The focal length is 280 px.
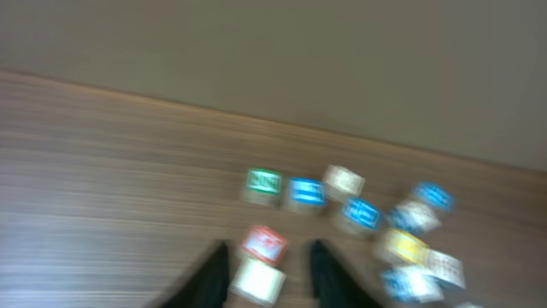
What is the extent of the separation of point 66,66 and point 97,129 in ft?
0.309

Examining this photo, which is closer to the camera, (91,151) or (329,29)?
(329,29)

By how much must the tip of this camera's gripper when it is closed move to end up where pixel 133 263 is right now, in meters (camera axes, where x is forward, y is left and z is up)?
(0.172, 0.136, -0.072)

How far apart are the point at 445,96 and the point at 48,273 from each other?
0.482 m

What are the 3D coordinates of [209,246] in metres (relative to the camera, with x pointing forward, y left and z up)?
(0.293, 0.069, -0.097)

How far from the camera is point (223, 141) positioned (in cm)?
37.6

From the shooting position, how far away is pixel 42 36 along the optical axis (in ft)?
1.043

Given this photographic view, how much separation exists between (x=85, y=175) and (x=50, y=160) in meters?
0.043

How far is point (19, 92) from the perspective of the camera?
347mm

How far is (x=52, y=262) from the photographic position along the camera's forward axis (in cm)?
25.4

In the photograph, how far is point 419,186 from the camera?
408mm

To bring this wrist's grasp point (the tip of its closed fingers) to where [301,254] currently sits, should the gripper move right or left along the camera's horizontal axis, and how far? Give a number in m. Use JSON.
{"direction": "right", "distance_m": 0.030}

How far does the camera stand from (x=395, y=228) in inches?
13.97

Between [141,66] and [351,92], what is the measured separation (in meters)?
0.272

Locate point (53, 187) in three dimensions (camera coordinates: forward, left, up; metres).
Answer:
(0.292, 0.236, -0.035)

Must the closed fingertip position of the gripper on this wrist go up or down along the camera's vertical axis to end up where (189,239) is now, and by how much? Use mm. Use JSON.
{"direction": "down", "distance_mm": 56}

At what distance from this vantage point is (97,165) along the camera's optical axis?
31.7 cm

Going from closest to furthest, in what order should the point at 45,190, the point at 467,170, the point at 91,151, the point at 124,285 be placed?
the point at 124,285 < the point at 45,190 < the point at 91,151 < the point at 467,170

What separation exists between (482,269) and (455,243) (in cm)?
4.2

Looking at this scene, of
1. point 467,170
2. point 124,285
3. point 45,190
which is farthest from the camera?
point 467,170

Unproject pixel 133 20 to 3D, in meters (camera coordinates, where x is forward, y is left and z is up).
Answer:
(0.297, 0.153, 0.145)

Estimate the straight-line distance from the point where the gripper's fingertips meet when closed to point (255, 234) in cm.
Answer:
19.2

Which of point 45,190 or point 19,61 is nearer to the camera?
point 45,190

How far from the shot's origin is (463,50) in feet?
1.013

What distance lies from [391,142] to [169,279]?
369 millimetres

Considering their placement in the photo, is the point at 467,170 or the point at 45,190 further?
the point at 467,170

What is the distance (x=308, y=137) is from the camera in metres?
0.416
